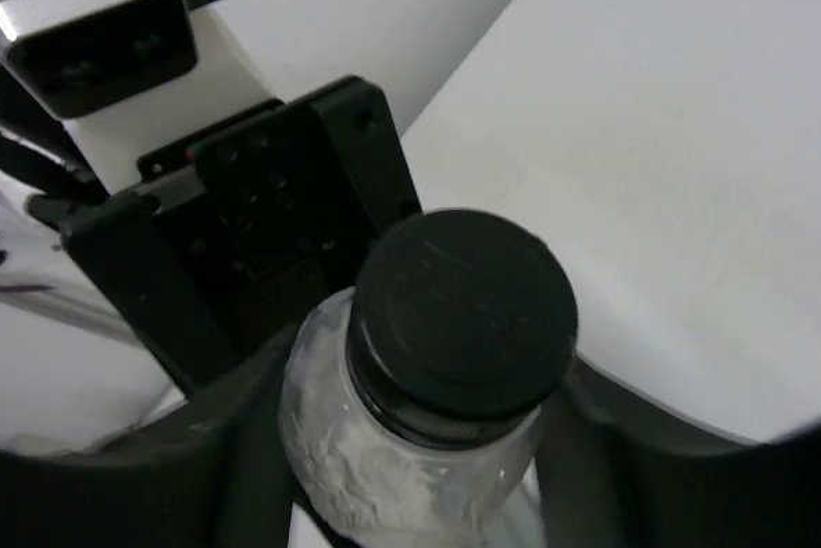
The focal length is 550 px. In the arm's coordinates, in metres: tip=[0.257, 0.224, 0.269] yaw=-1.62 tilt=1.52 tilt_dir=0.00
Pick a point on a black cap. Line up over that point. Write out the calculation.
Black cap: at (461, 312)
Spot straight below the gripper: (749, 508)
Offset right in the image ≈ 0.043 m (measured in the arm's xy plane; from this camera angle, the point appears left of the landing spot)
Offset up in the image ≈ -0.026 m (measured in the arm's xy plane; from this camera angle, the point appears above the landing spot)
Image right, in the arm's axes = (cos(yaw), sin(yaw)) = (cos(-1.62), sin(-1.62)) = (-0.049, -0.999)
Image up, in the arm's axes = (-sin(yaw), cos(yaw)) = (0.999, -0.049)
Move = offset right × image right + offset up × image up = 0.043 × (-0.049, -0.999) + (-0.026) × (0.999, -0.049) = (-0.028, -0.042) m
Goal = tip + move = (0.257, 0.224) + (-0.028, -0.042) = (0.229, 0.182) m
Length of the move = √((-0.028)² + (-0.042)²) = 0.050 m
Lined up to begin with (within 0.02 m)? 0.050 ≥ 0.02, so no
